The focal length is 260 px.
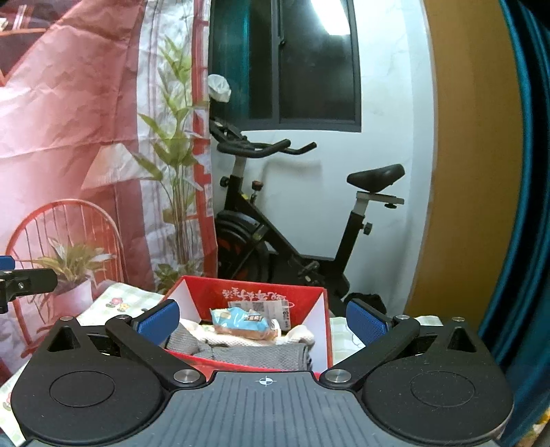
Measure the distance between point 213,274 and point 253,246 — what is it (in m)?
0.241

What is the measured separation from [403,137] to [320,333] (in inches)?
43.43

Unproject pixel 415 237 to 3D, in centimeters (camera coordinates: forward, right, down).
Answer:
(97.1, 65.2, -1.3)

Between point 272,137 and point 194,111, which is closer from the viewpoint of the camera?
point 194,111

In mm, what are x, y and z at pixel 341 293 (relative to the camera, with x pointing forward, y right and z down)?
(1178, 373, 255)

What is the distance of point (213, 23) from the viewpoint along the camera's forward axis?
1354 millimetres

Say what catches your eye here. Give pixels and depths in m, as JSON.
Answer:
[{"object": "blue snack packet", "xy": [241, 322], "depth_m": 0.409}, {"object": "white cloth", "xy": [234, 339], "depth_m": 0.399}, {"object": "red cardboard box", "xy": [248, 292], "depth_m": 0.526}, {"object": "grey knitted cloth", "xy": [254, 356], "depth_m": 0.354}]

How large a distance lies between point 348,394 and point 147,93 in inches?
36.81

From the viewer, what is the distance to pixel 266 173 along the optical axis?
1.417 metres

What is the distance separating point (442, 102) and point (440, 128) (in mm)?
76

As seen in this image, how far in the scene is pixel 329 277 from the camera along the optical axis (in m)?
1.146

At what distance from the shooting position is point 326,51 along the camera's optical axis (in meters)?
1.156

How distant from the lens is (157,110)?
76.2 centimetres

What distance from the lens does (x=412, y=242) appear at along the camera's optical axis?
101.2 cm

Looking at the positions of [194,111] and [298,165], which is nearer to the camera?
[194,111]

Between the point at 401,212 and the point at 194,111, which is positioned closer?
the point at 194,111

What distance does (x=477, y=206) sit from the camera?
52.6 cm

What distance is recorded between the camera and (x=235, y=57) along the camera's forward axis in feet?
4.690
